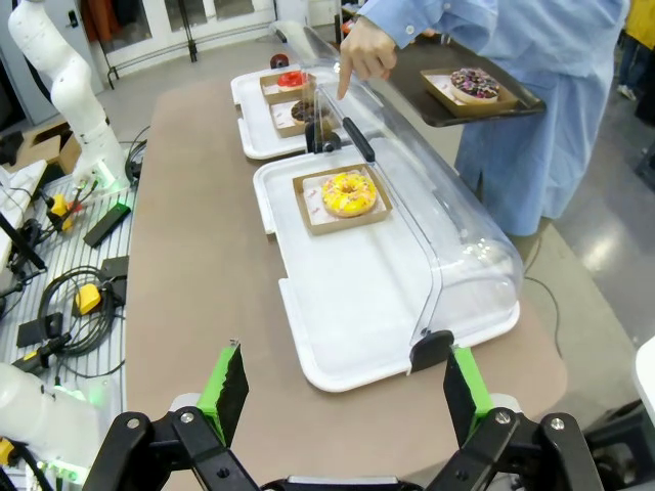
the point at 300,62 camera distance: 70.4 cm
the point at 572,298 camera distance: 148.0 cm
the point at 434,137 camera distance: 224.7 cm
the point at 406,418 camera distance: 42.0 cm
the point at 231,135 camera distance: 83.4 cm
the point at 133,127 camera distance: 262.7 cm
